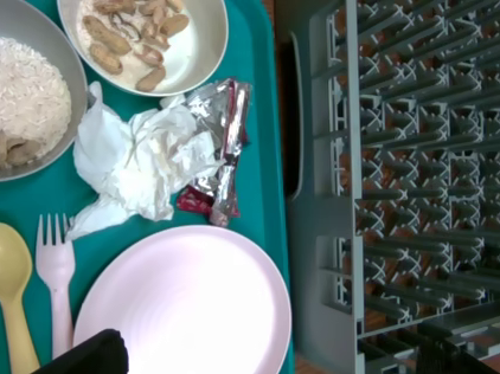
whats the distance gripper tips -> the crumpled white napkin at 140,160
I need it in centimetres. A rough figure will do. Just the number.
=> 23
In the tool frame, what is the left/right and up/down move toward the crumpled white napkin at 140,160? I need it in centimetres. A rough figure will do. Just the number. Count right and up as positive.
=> (-10, -2)
